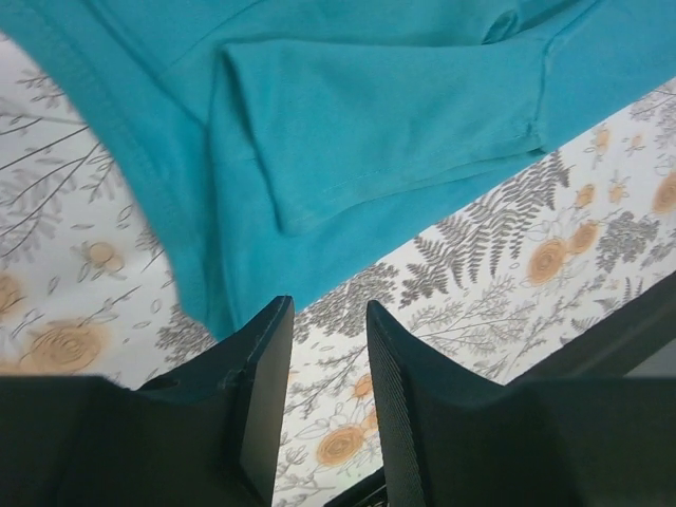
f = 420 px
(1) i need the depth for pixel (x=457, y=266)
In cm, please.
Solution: about 28.6 centimeters
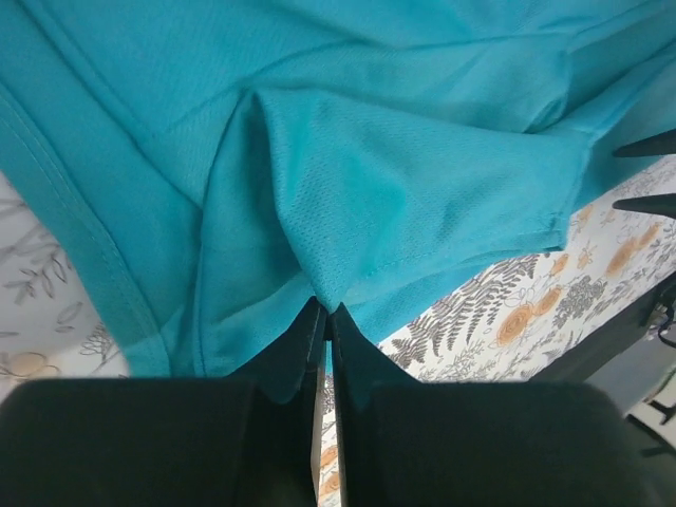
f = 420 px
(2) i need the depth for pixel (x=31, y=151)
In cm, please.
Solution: about 10.2 centimeters
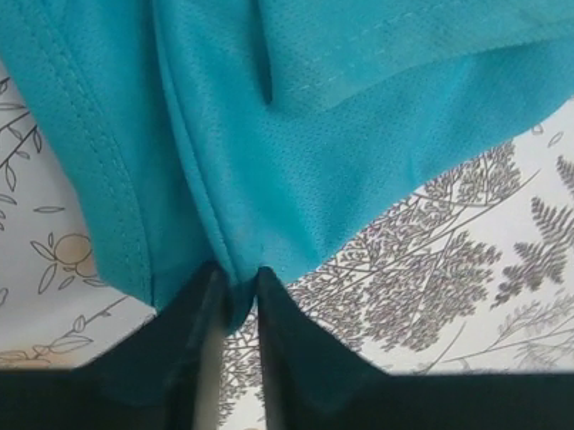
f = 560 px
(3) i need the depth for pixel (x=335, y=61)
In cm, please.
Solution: about 12.9 centimeters
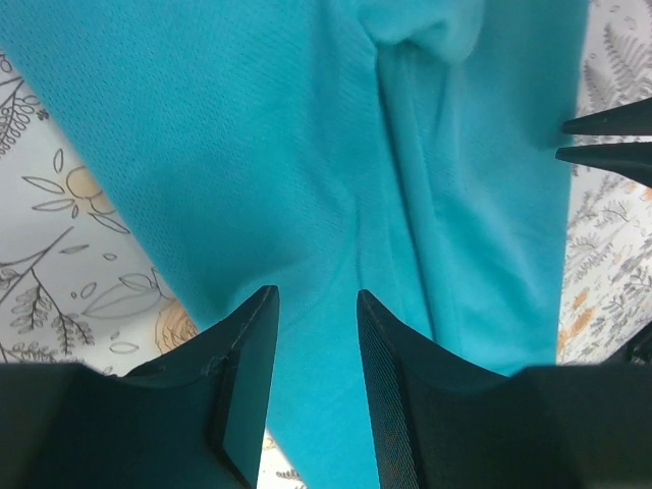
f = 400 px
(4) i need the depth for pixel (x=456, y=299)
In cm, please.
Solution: about 23.5 centimeters
